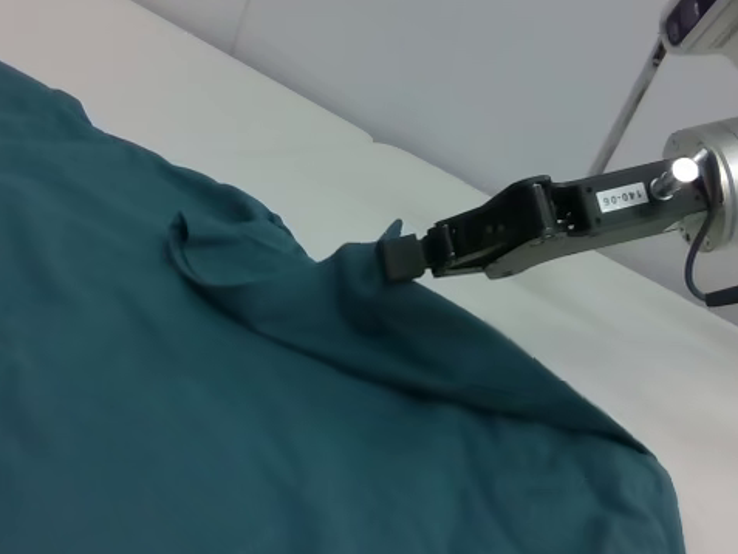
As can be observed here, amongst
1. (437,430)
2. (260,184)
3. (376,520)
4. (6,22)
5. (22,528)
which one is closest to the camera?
(22,528)

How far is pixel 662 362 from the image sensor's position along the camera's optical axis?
625 mm

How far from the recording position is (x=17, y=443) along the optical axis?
301 millimetres

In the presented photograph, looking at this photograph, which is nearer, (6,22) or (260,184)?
(260,184)

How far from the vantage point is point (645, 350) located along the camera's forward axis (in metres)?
0.64

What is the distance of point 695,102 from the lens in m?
0.77

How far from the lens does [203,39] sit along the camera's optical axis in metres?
0.97

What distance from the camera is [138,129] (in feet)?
2.08

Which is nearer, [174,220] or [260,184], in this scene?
[174,220]

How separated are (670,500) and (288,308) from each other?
0.613ft

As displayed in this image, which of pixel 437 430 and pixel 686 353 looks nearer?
pixel 437 430

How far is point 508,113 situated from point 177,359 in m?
0.53

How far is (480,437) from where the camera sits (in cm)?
42.5

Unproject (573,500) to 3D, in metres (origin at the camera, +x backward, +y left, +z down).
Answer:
(-0.404, -0.085, 0.094)

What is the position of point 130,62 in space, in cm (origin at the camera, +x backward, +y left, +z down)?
(-77.8, 19.8, -17.9)

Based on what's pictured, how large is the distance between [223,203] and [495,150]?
1.237 ft

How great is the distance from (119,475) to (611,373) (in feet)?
1.14

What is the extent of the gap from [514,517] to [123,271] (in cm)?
20.4

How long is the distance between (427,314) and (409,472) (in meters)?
0.08

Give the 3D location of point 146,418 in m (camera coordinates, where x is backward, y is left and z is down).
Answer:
(-0.339, 0.081, 0.051)

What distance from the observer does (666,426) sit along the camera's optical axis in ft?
1.75

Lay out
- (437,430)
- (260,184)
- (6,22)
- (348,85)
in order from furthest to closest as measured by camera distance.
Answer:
(348,85), (6,22), (260,184), (437,430)

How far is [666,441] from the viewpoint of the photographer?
20.18 inches
